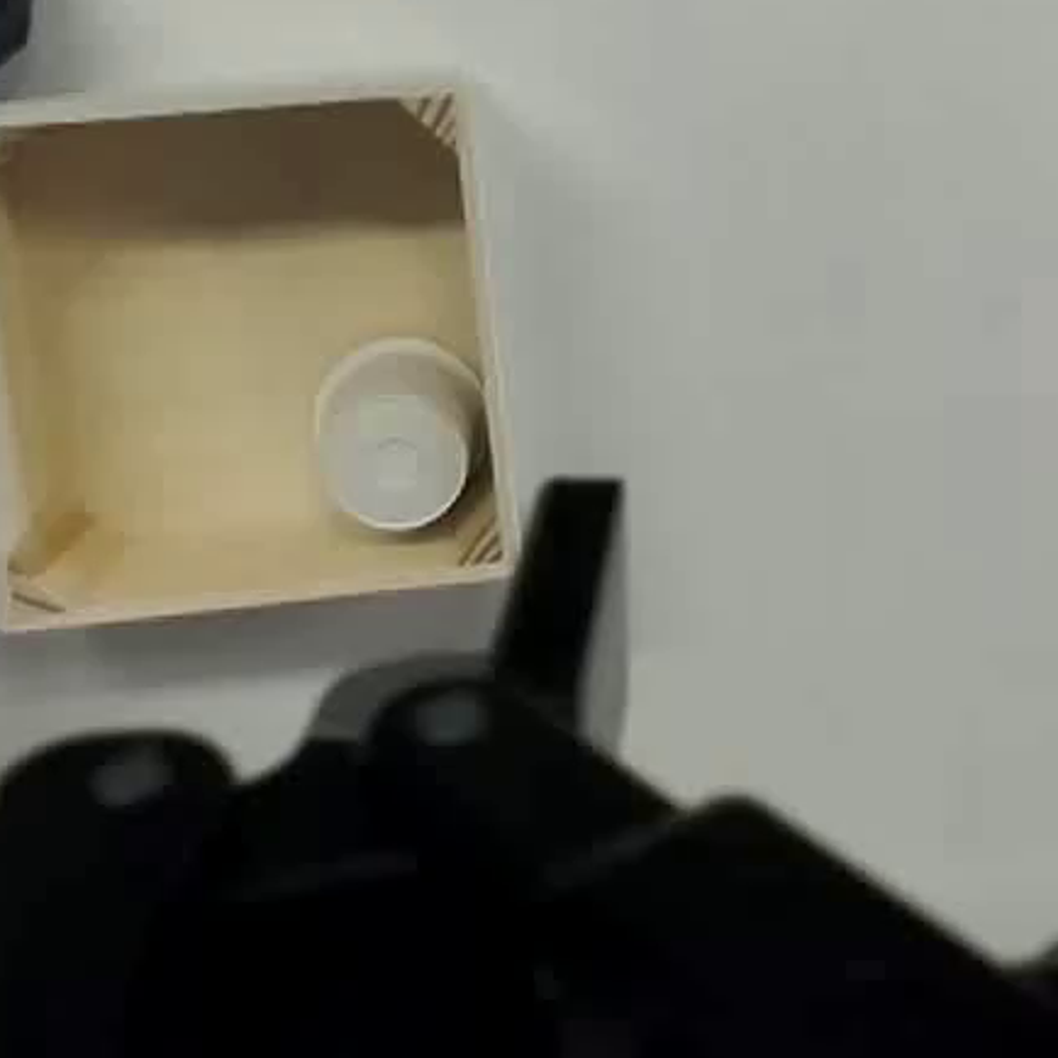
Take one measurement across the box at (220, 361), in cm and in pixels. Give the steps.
True span: about 14.0 cm
Endpoints: (194, 100), (245, 604)
Apparent span = sqrt((245 - 194)^2 + (604 - 100)^2) = 507 px
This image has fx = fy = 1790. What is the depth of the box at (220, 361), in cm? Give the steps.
Distance = focal length * true span / apparent span = 1790 * 14.0 / 507 = 49.4 cm
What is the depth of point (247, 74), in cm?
49.7
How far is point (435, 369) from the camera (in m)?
0.51
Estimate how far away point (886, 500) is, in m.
0.55
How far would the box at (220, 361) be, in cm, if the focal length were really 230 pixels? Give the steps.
Distance = focal length * true span / apparent span = 230 * 14.0 / 507 = 6.4 cm
